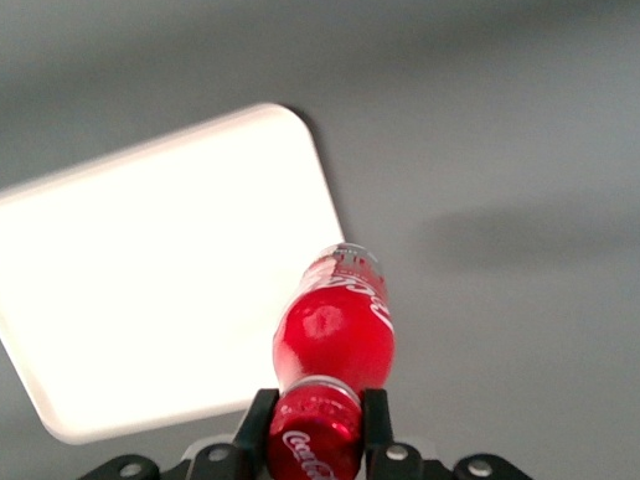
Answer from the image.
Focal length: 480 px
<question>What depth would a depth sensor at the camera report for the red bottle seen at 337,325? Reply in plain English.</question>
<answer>It's roughly 18.0 cm from the lens.</answer>
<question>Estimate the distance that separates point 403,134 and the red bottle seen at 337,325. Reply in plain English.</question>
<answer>I'd say 26.1 cm.</answer>
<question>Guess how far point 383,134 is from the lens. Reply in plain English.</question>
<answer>Its depth is about 40.4 cm.</answer>
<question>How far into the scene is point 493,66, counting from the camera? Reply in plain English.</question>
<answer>Close to 38.0 cm.</answer>
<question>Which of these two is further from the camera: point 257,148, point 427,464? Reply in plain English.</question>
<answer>Point 257,148 is deeper.</answer>
